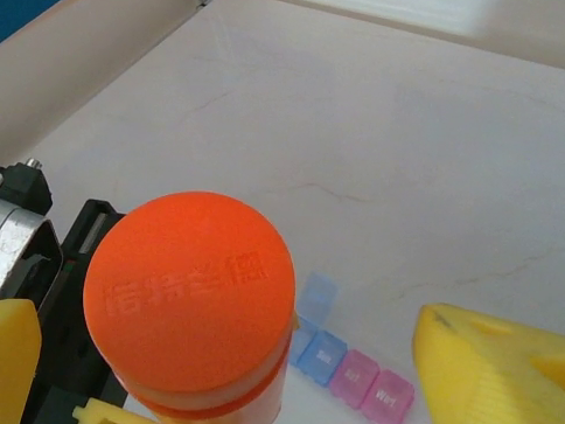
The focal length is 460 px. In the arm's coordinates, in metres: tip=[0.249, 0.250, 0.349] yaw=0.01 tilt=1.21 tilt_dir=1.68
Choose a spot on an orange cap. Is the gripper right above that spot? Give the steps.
Orange cap: at (189, 289)
Where the gripper would land: (231, 333)
Error right in the image ≈ -0.009 m
Error up in the image ≈ 0.010 m
Image right, in the arm's axes = (cos(yaw), sin(yaw)) = (cos(0.01), sin(0.01)) = (1.000, 0.010)
Image up, in the arm's axes = (-sin(yaw), cos(yaw)) = (-0.010, 1.000)
Move = error right × image right + error up × image up = -0.009 × (1.000, 0.010) + 0.010 × (-0.010, 1.000) = (-0.009, 0.010) m
New position = tip + move = (0.249, 0.250) + (-0.009, 0.010) = (0.240, 0.260) m
Distance to move = √((-0.009)² + 0.010²) = 0.013 m
Lined up (within 0.02 m)? 0.013 < 0.02, so yes
